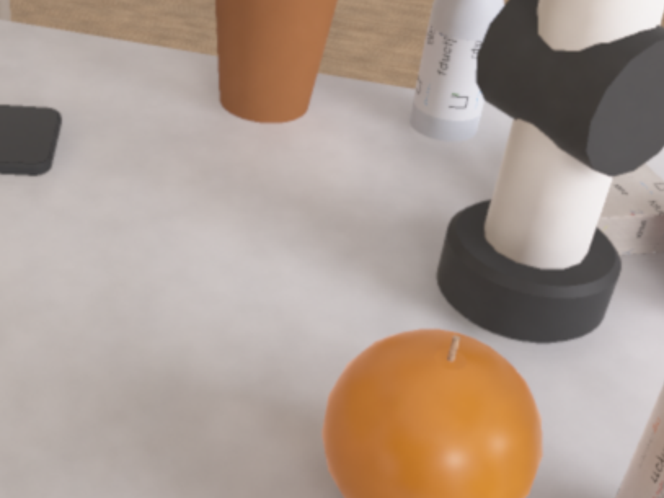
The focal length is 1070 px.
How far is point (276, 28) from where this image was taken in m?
0.65

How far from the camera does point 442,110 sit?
27.32 inches

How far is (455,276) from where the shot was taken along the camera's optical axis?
0.54 meters

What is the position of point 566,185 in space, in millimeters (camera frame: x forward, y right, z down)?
(506, 106, -29)

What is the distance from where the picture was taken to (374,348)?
1.352 feet

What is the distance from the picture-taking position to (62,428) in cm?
44.4

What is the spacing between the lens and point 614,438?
0.49m

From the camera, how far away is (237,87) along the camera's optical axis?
2.241 feet

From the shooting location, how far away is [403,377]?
39.1cm

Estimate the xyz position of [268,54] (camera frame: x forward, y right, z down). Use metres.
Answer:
(0.662, -0.039, -0.119)

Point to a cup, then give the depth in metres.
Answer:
(273,13), 0.644 metres
